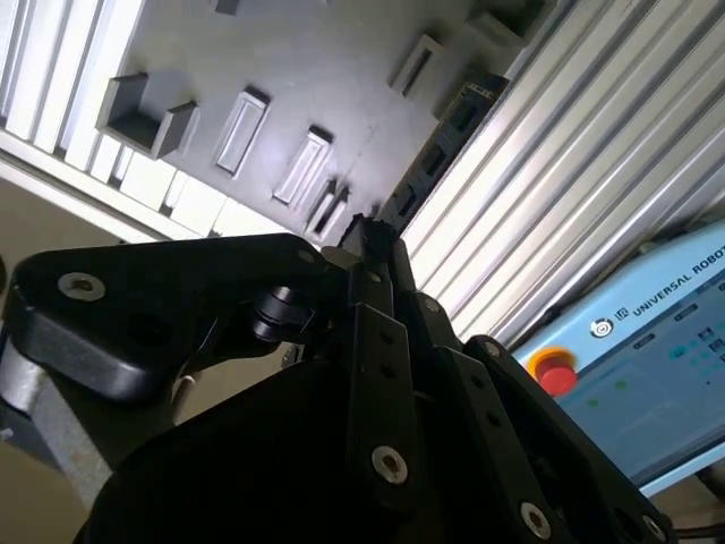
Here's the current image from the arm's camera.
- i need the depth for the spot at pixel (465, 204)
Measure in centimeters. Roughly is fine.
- 33 centimeters
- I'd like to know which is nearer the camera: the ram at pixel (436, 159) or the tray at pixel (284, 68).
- The ram
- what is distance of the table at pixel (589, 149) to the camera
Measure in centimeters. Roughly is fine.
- 31 centimeters
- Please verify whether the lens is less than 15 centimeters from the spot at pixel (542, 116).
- No
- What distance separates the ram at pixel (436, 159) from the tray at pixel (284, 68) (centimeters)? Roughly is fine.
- 18 centimeters
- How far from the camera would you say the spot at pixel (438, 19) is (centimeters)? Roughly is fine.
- 27 centimeters
